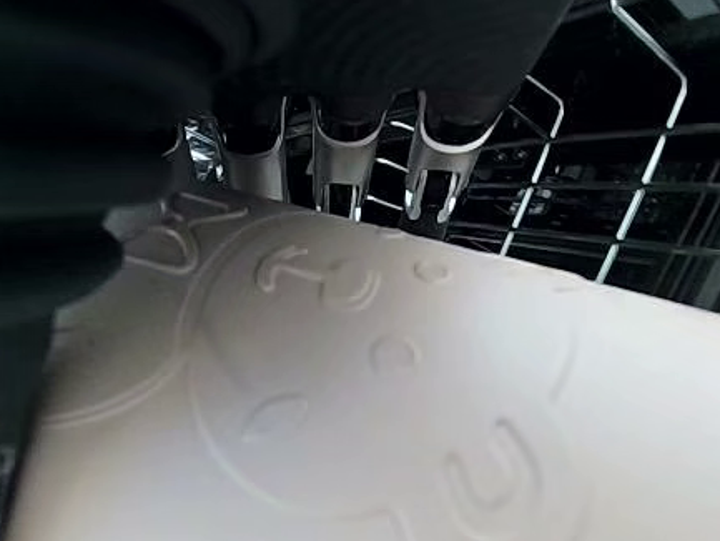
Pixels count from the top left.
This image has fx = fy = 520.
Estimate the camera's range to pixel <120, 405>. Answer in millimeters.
76 millimeters
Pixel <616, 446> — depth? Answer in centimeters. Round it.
8 centimeters
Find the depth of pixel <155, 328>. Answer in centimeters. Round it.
8 centimeters
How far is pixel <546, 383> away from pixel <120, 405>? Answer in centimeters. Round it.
7 centimeters
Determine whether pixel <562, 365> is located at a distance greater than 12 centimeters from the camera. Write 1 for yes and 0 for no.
0
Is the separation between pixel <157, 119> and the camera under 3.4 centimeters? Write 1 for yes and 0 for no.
0
